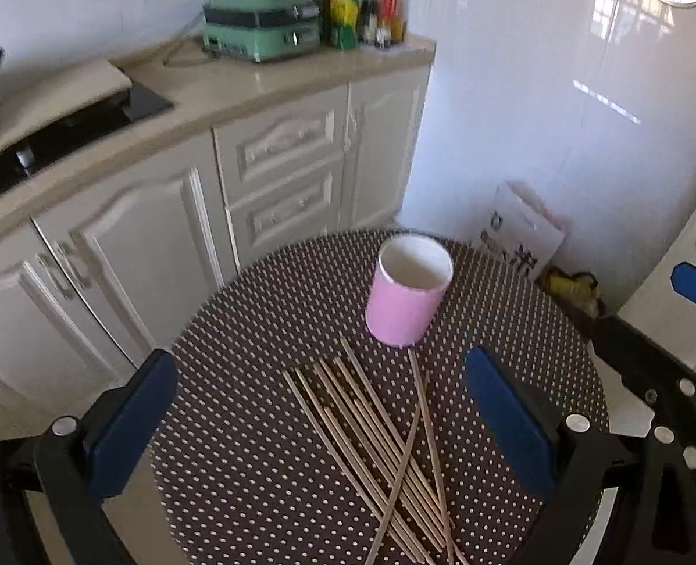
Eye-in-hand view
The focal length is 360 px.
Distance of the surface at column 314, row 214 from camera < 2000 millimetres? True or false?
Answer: True
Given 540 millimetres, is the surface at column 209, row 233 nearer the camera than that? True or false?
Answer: False
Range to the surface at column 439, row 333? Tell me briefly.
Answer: Approximately 436 millimetres.
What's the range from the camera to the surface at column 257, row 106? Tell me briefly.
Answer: Roughly 669 millimetres from the viewpoint.
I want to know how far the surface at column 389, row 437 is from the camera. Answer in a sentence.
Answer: I'd estimate 347 millimetres.
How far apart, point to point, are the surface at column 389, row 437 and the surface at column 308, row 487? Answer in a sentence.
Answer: I'd say 98 millimetres.
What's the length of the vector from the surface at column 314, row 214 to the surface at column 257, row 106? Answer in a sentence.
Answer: It comes to 452 millimetres.
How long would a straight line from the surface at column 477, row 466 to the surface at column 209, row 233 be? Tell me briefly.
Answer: Just about 738 millimetres.
